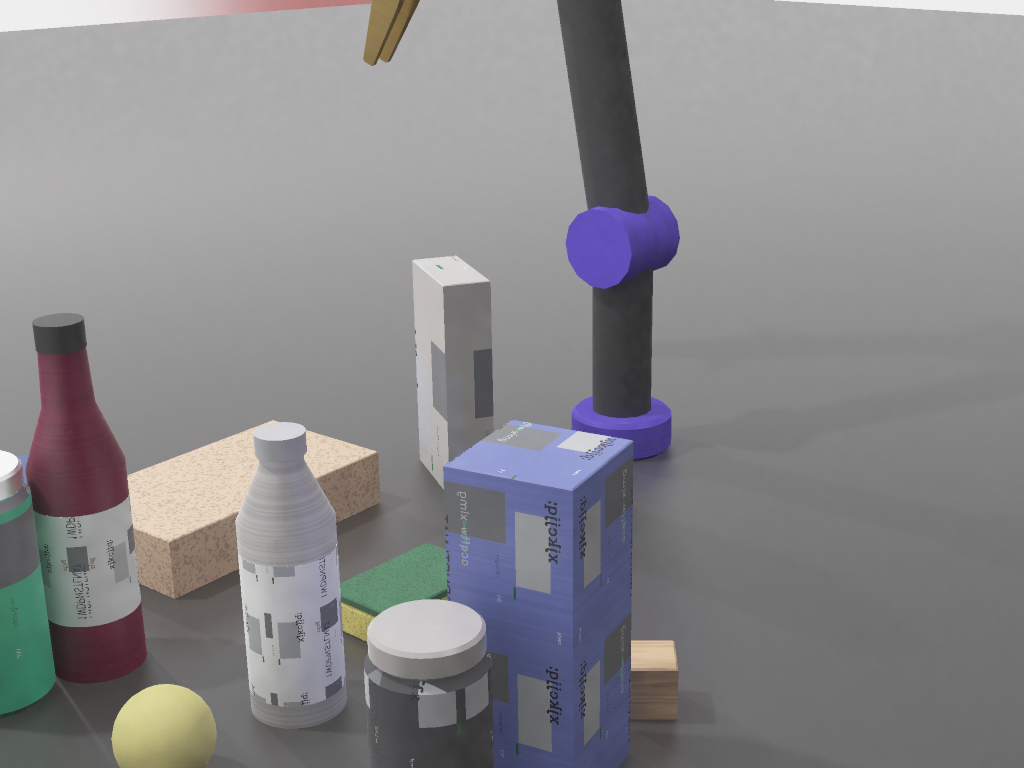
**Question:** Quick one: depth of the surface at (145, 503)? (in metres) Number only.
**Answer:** 1.07

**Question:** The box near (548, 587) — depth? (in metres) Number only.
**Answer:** 0.73

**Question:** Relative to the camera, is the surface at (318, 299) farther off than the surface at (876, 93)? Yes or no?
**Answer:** no

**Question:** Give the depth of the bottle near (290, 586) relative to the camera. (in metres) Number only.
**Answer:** 0.83

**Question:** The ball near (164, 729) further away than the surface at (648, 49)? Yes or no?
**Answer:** no

